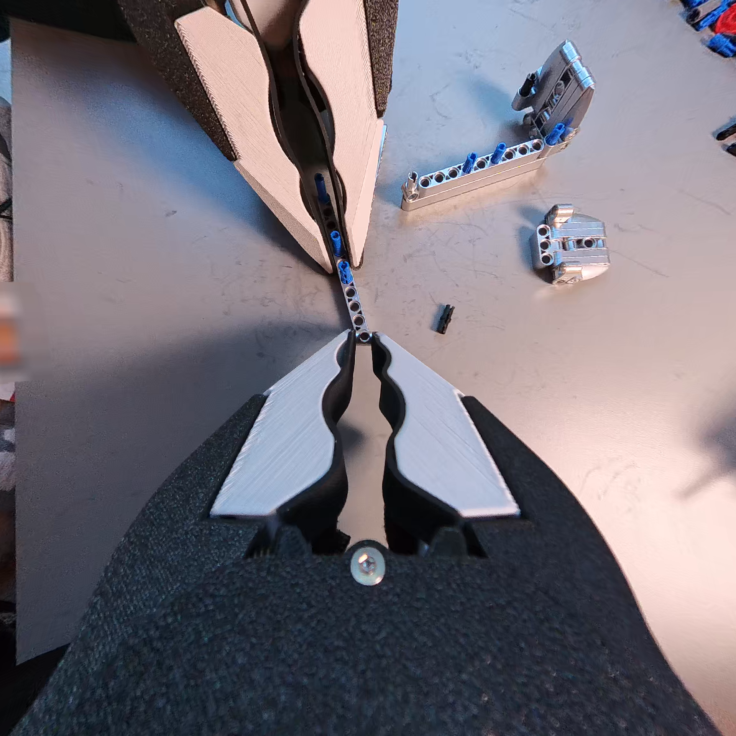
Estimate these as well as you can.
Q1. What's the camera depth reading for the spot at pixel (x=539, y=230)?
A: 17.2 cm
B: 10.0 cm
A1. A

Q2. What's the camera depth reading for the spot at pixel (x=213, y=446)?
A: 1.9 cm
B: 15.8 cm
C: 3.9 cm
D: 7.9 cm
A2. D

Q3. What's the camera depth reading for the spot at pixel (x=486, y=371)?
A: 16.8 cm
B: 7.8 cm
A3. A

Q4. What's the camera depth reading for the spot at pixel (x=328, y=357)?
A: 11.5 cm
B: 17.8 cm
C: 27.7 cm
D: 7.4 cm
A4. A

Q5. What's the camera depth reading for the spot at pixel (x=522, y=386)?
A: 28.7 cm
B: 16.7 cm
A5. B

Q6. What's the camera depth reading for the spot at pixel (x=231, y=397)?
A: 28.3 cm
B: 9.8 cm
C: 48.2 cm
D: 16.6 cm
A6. D

